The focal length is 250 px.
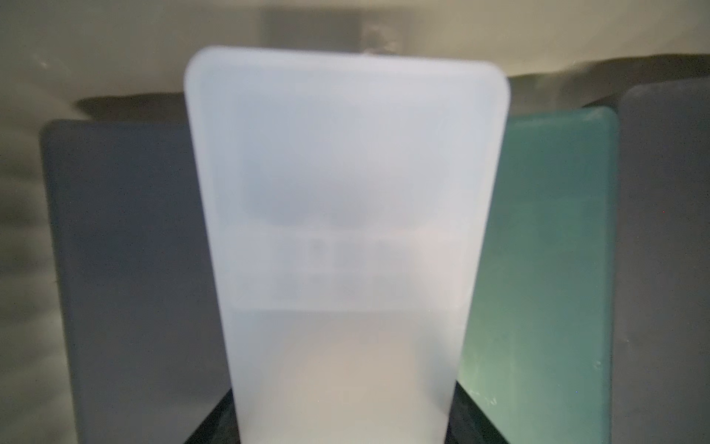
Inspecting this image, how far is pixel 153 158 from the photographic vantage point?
91 millimetres

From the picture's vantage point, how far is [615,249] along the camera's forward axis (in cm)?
9.5

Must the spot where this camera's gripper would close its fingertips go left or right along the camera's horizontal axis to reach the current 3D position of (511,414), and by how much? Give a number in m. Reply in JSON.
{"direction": "right", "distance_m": 0.065}

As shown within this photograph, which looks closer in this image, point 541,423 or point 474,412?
point 474,412

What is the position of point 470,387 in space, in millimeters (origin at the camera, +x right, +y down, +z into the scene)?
(47, 59, 99)

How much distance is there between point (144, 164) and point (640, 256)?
190 mm

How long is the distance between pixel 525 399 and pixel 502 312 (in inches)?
1.44

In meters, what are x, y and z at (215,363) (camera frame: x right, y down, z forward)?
(-0.053, 0.048, 0.095)

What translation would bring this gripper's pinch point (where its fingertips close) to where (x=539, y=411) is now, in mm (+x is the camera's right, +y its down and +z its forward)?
(77, 18, 5)

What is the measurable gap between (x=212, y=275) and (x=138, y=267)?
0.027 m

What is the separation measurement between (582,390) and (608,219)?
65 millimetres

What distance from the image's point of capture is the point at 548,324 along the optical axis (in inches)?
3.81

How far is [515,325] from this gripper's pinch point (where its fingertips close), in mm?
66

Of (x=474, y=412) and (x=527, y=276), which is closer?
(x=474, y=412)

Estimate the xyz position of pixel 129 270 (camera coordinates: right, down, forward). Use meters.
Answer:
(-0.083, 0.014, 0.092)

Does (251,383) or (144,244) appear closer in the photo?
(251,383)

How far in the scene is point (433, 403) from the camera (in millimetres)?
72

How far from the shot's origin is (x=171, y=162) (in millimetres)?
91

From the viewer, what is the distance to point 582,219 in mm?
94

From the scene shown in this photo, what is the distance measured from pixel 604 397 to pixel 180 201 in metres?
0.183

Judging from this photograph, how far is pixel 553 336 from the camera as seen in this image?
97 millimetres

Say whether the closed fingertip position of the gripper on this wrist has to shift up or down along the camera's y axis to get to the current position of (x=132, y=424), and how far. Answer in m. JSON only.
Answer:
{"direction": "down", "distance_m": 0.020}

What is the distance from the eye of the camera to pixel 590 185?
9.3cm

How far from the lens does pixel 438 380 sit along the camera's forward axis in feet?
0.231

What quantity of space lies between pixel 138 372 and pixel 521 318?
0.489ft
